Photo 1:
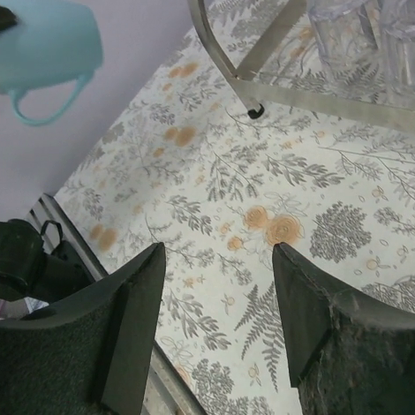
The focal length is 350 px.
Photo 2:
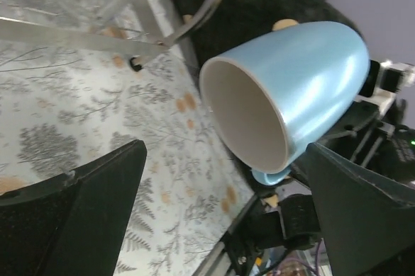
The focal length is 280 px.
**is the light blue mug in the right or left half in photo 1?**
Left.

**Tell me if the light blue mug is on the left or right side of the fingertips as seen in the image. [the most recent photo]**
Right.

